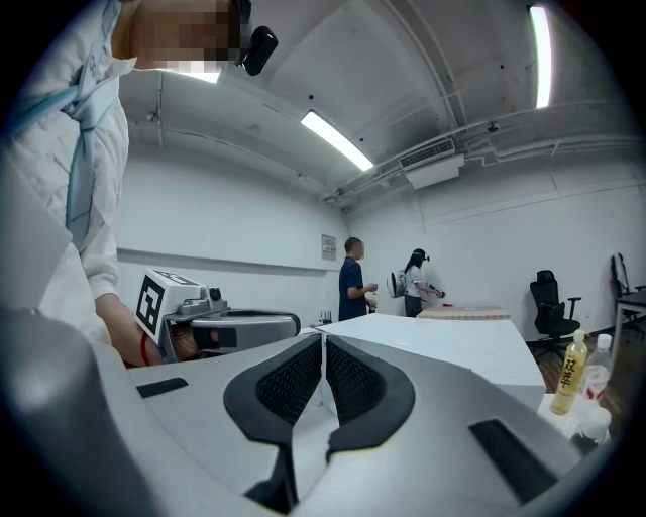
Input: Need depth of the surface at [314, 221] from the camera. Give it in feet. No need to be exact.
Output: 10
Input: How much distance separates the camera from the surface at [402, 239]? Give it in feet. No need to be exact.
Output: 9
Input: How far is the surface at [267, 203] located from the surface at [402, 239]? Give it in feet. No need to be exact.
Output: 8
Input: What depth does the camera see the surface at [216, 248] at? Give it in feet. No need to be exact.
Output: 6
Input: Please tell me the depth of the surface at [325, 167] as seen from the camera. Give it in feet. No need to be exact.
Output: 8
Input: what is distance of the surface at [277, 225] to the camera
Give it in feet. No need to be exact.
Output: 8
Input: Tell me the distance from the viewpoint to the surface at [267, 296]. Give it in feet. No need to be exact.
Output: 7
